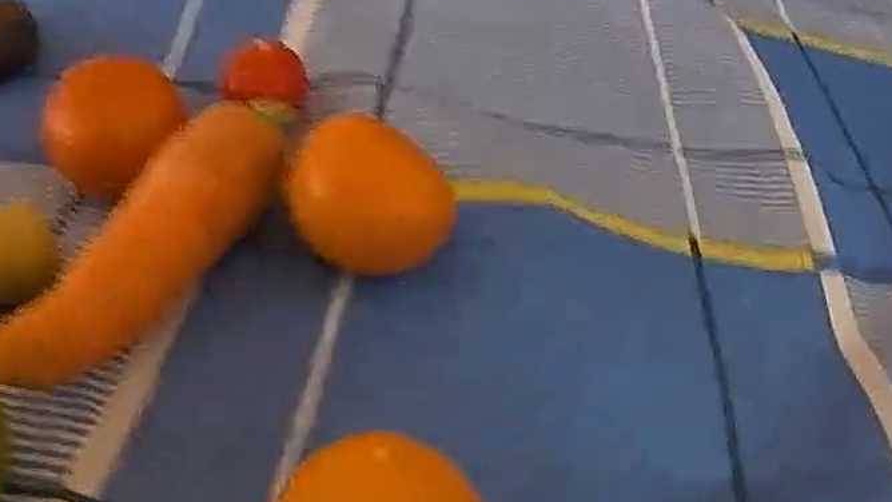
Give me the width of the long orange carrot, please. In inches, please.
1.0
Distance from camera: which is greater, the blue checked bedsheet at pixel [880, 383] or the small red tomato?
small red tomato
